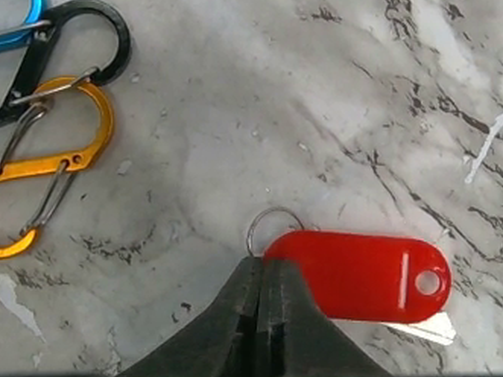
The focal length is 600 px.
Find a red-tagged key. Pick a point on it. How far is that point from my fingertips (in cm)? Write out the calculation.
Where the fingertips would meet: at (265, 269), depth ~ 14.9 cm
Red-tagged key: at (362, 277), depth ~ 15.2 cm
Forward = object depth - fingertip depth = 15.2 - 14.9 = 0.3 cm
Right of the fingertips ~ 2.4 cm
Down from the fingertips ~ 0.2 cm
Straight-line distance = sqrt(forward**2 + right**2 + down**2) = sqrt(0.3**2 + 2.4**2 + 0.2**2) = 2.4 cm
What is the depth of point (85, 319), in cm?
15.3
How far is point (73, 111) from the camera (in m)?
0.155
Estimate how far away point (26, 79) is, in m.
0.149
